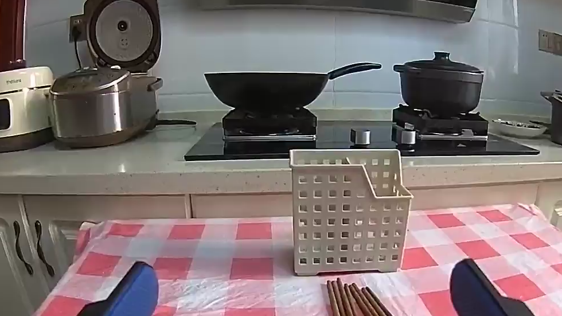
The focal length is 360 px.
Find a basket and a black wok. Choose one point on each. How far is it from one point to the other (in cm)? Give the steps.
Basket: pixel (352, 203), depth: about 41.6 cm
Black wok: pixel (253, 92), depth: about 76.5 cm
Offset in the image plane: about 26.6 cm
Depth offset = 76.5 - 41.6 = 34.9 cm
Total distance = sqrt(offset in the image plane^2 + depth offset^2) = sqrt(26.6^2 + 34.9^2) = 43.9 cm
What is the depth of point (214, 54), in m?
1.09
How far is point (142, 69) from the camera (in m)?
1.00
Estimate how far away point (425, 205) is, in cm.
64.7
